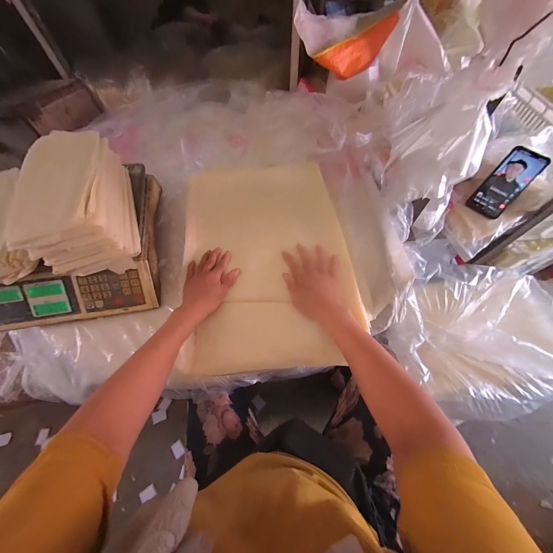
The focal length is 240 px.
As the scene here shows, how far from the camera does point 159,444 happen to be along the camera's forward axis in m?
0.819

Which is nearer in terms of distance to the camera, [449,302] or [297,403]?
[449,302]

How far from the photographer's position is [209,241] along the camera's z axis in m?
0.529

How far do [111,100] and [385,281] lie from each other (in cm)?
97.8

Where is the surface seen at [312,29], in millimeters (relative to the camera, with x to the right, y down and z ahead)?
(97, -666, 642)

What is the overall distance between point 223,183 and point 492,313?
0.817 m

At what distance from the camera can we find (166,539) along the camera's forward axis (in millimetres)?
177

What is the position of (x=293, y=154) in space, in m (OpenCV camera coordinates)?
(0.044, -0.310, 0.604)

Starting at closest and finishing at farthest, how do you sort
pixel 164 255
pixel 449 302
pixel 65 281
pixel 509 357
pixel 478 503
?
pixel 478 503
pixel 65 281
pixel 164 255
pixel 509 357
pixel 449 302

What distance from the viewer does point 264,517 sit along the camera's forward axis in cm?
27.6

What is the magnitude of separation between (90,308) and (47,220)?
0.605ft

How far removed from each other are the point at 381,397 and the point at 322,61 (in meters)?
0.797

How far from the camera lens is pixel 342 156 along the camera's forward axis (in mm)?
613

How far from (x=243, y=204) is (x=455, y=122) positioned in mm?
400

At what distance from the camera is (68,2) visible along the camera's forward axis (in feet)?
2.323

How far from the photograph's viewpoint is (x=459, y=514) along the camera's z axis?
0.182 metres

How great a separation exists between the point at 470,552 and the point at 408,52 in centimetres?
100.8

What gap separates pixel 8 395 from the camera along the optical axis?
0.473 meters

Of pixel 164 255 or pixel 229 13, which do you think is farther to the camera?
pixel 229 13

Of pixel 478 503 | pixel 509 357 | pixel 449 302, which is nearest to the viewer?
pixel 478 503

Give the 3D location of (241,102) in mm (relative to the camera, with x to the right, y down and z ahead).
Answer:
(-96, -479, 656)

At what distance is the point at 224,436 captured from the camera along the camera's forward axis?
1.554ft

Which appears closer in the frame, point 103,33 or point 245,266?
point 245,266
